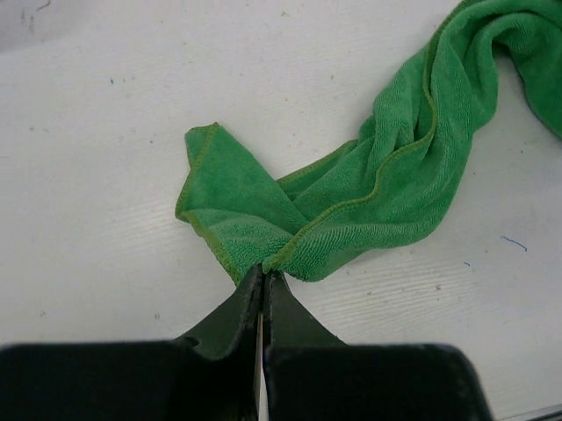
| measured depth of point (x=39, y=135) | 11.2in. |
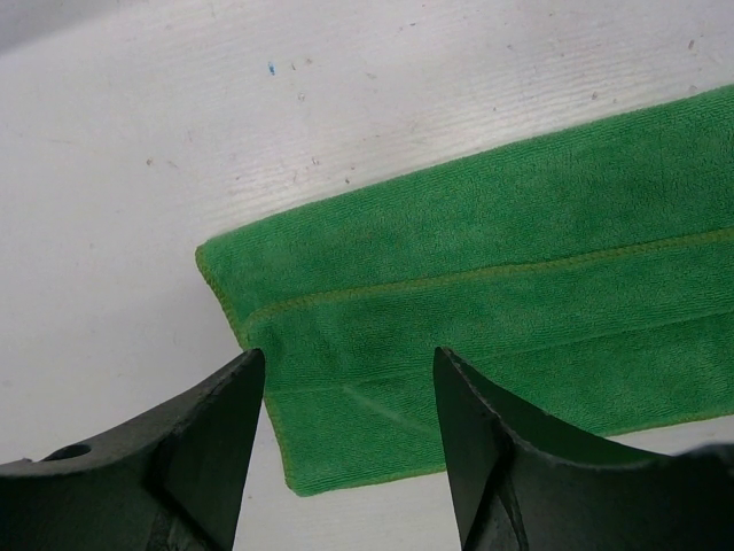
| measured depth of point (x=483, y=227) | 8.2in. |
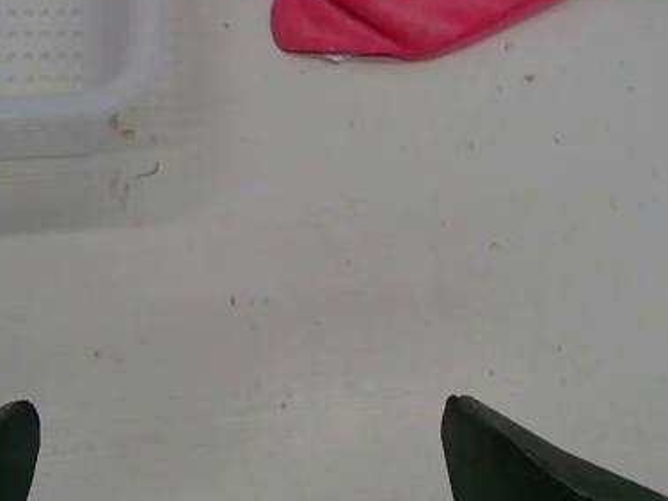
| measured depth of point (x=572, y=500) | 3.5in. |
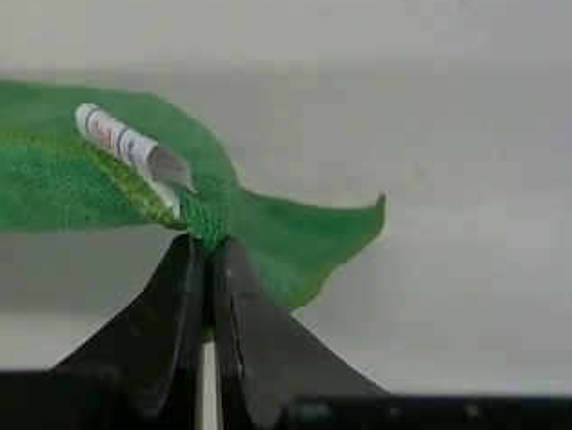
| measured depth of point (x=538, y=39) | 19.4in. |
